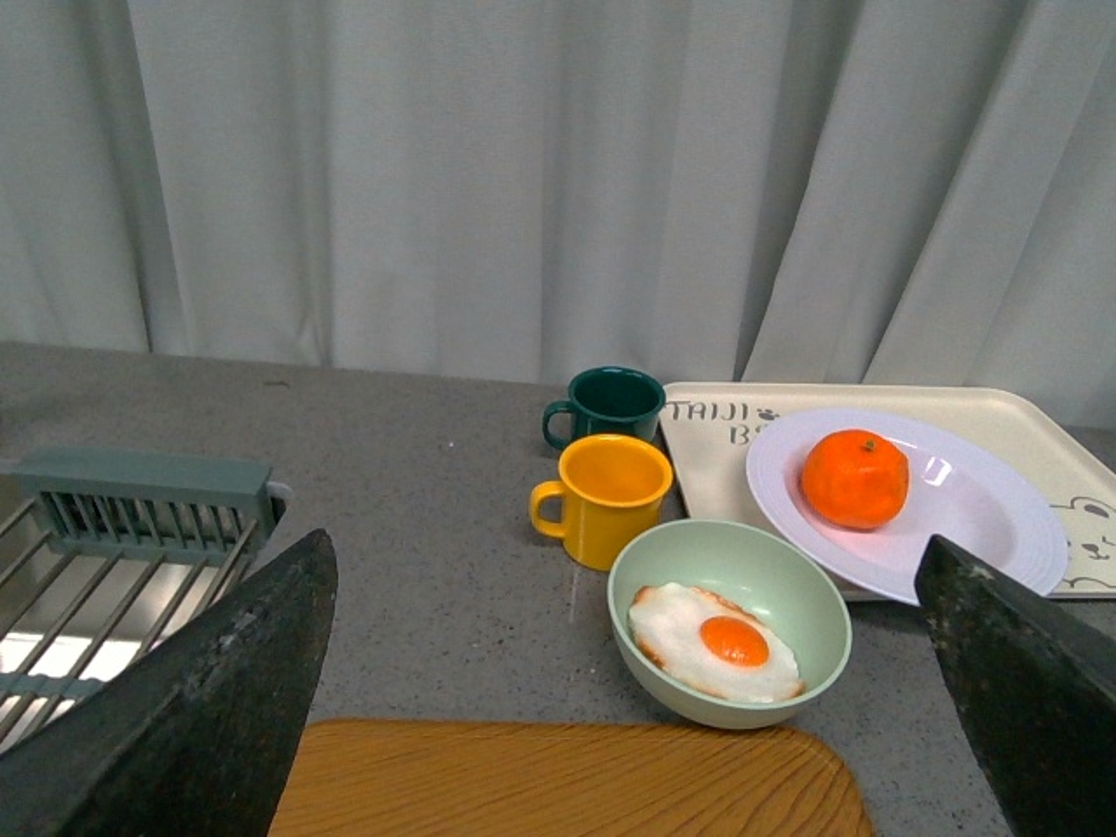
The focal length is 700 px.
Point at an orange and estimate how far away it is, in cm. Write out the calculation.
Location: (855, 480)
Endpoints: (854, 429), (854, 529)
Size in pixels = 529 − 429 = 100 px
True size ≈ 7.3 cm
Distance = focal length × true size ÷ size in pixels = 700 × 7.3 ÷ 100 = 51.1 cm
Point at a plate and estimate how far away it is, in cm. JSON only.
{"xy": [970, 497], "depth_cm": 55.8}
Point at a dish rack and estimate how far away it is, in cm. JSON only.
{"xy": [122, 541], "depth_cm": 54.5}
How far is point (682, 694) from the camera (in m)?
0.347
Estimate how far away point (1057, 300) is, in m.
0.620
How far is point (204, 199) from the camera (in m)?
0.594
